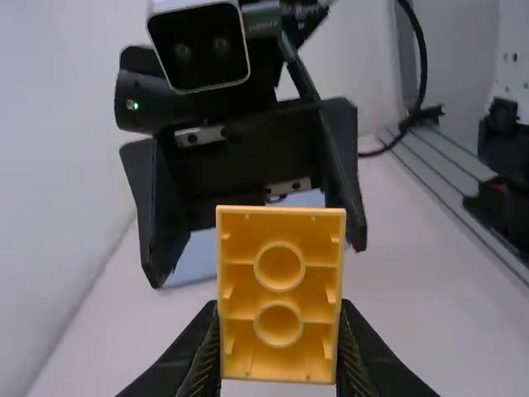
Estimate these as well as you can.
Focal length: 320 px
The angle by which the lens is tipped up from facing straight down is 62°.
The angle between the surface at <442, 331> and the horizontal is 0°.
